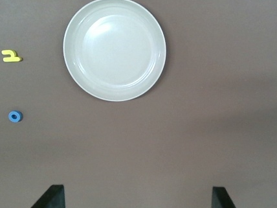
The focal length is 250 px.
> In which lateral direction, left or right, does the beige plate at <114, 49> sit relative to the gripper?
Left, judging by the image.
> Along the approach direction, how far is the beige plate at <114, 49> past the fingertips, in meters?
Around 0.355 meters forward.
